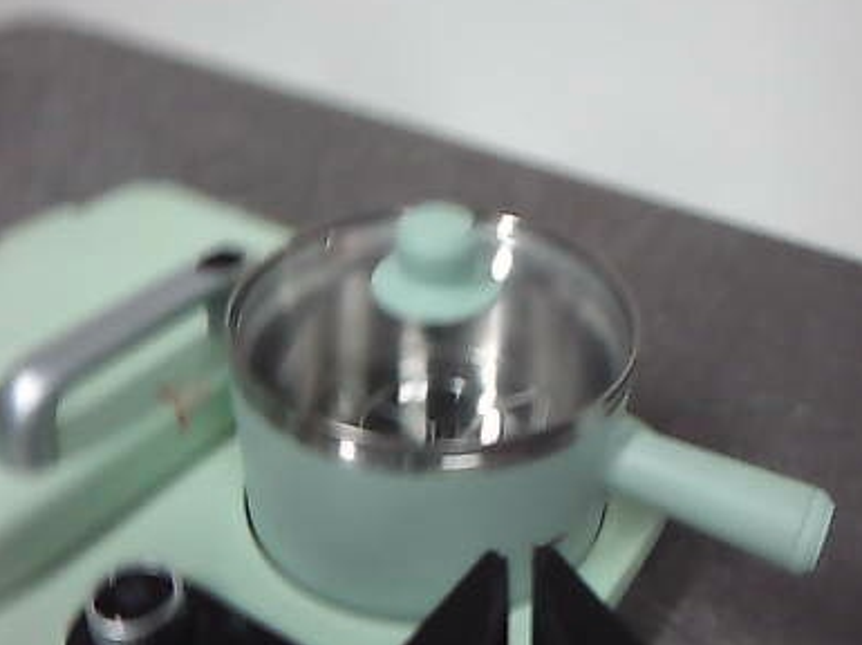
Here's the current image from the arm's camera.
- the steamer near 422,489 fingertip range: 9in
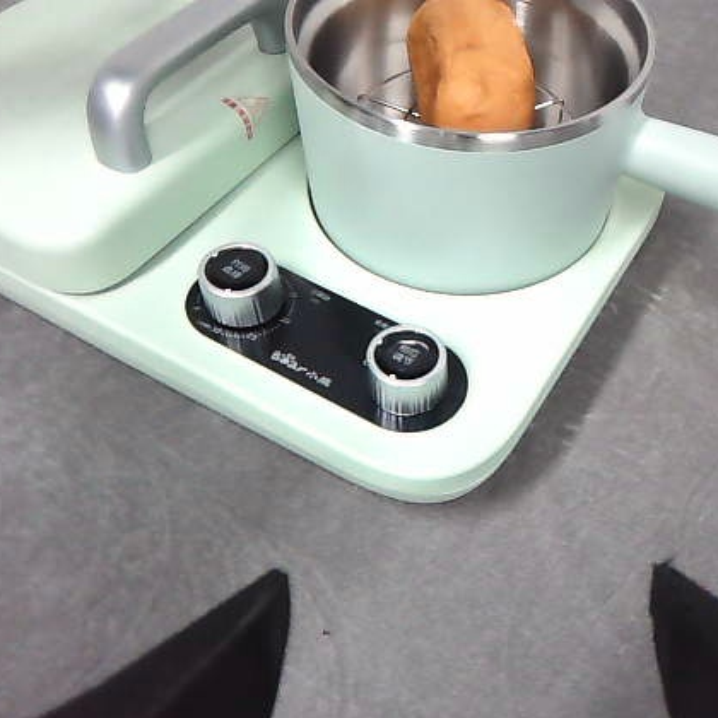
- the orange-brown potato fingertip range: 10in
